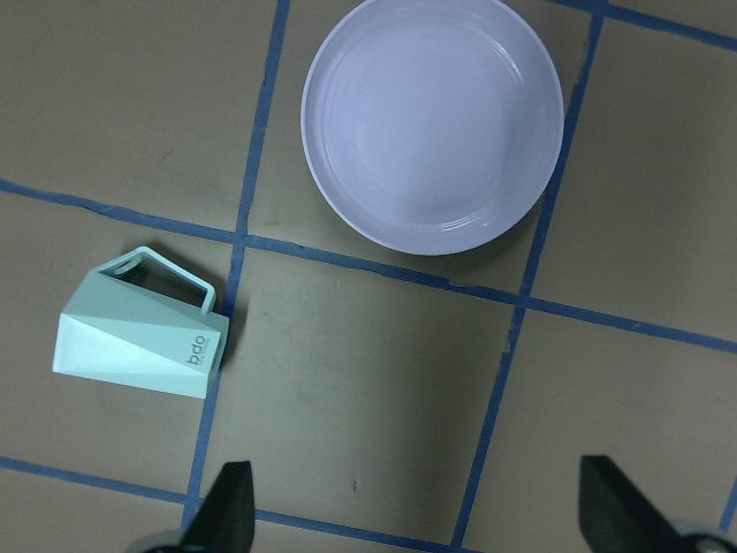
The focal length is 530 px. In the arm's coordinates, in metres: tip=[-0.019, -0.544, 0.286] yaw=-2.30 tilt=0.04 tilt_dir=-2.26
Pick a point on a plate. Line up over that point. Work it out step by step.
Plate: pixel (433, 98)
Where the gripper would land: (376, 308)
Error right in the image ≈ 0.048 m
Error up in the image ≈ 0.169 m
Image right, in the arm's axes = (cos(yaw), sin(yaw)) = (cos(-2.30), sin(-2.30)) = (-0.666, -0.746)
Image up, in the arm's axes = (-sin(yaw), cos(yaw)) = (0.746, -0.666)
Move = error right × image right + error up × image up = 0.048 × (-0.666, -0.746) + 0.169 × (0.746, -0.666) = (0.094, -0.148) m
Target = tip + move = (-0.019, -0.544) + (0.094, -0.148) = (0.075, -0.692) m
Length of the move = √(0.094² + (-0.148)²) = 0.175 m
Lined up to begin with (within 0.02 m)? 0.175 ≥ 0.02, so no
